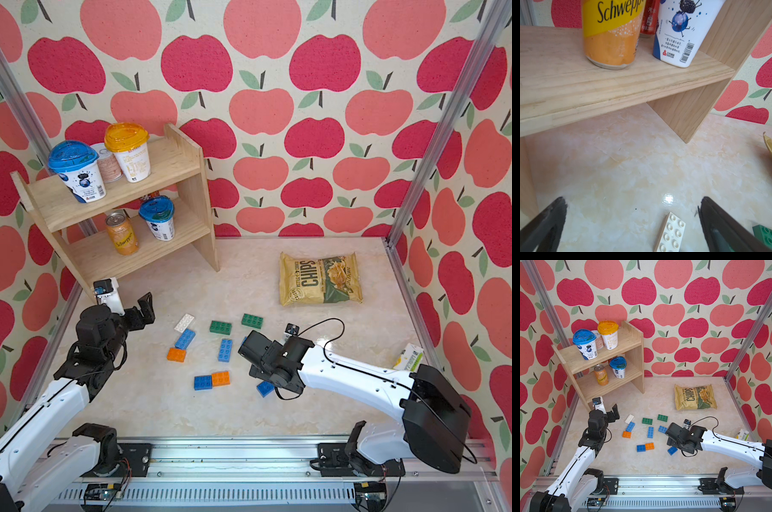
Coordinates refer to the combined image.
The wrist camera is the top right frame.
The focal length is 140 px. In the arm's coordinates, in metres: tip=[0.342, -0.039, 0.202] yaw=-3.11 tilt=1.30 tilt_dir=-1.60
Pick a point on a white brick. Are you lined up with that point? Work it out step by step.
White brick: pixel (671, 233)
Where the gripper would land if lowered straight down: (610, 250)
Gap right in the image ≈ 0.100 m
Gap up in the image ≈ 0.021 m
Image right, in the arm's axes = (cos(yaw), sin(yaw)) = (cos(-3.11), sin(-3.11)) = (-1.000, -0.032)
Image up, in the arm's axes = (-sin(yaw), cos(yaw)) = (0.032, -1.000)
Move = gap right · image right + gap up · image up = 0.100 · (-1.000, -0.032) + 0.021 · (0.032, -1.000) = (-0.099, -0.024) m
New position = tip + move = (0.342, -0.039) + (-0.099, -0.024) = (0.243, -0.063) m
Length of the move = √((-0.099)² + (-0.024)²) = 0.102 m
Lined up (within 0.02 m)? 0.102 ≥ 0.02, so no
